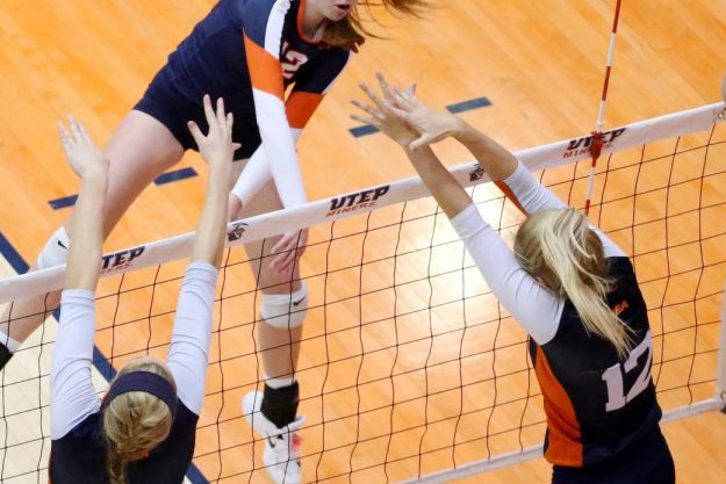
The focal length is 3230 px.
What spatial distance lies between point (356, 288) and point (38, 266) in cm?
308

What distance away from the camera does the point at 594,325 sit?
27.3 feet

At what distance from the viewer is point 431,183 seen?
8.71 metres

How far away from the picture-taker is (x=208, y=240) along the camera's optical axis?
8.27 metres

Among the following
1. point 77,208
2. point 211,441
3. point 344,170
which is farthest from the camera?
point 344,170

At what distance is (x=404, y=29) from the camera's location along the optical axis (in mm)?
16515

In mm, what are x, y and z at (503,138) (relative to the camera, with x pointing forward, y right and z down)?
(15436, 671, -494)

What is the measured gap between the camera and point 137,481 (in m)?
7.75

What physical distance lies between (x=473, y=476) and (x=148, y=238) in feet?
7.19

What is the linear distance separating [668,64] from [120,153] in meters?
5.90

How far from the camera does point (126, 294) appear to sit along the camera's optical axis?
1367 cm

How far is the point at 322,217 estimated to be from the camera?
31.2 ft

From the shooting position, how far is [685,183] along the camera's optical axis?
15.1 m

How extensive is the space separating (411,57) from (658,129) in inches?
241

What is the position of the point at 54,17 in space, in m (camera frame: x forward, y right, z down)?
(16.03, -1.53, -1.11)

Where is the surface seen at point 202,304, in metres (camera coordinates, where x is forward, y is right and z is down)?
(8.13, -0.40, 0.16)

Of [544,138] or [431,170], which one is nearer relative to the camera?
[431,170]

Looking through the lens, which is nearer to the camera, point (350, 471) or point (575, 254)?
point (575, 254)

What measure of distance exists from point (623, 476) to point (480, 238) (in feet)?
2.87

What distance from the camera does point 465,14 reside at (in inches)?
658

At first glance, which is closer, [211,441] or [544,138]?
[211,441]

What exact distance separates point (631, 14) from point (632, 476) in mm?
8171

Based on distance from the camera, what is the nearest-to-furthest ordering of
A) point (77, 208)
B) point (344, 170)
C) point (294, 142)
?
point (77, 208)
point (294, 142)
point (344, 170)
